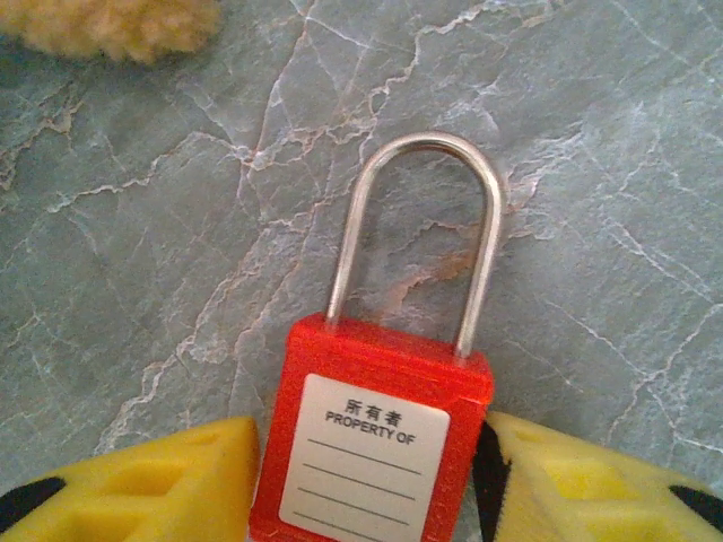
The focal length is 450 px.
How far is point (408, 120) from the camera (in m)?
0.096
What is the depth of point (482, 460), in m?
0.081
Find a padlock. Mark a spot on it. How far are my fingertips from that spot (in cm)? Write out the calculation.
Where the fingertips would meet: at (361, 436), depth ≈ 9.4 cm
Padlock: at (380, 411), depth ≈ 8.0 cm
Forward = object depth - fingertip depth = 8.0 - 9.4 = -1.4 cm
Right of the fingertips ≈ 0.3 cm
Down from the fingertips ≈ -1.0 cm
Distance = sqrt(forward^2 + right^2 + down^2) = sqrt((-1.4)^2 + 0.3^2 + (-1.0)^2) = 1.7 cm
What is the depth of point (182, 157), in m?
0.107
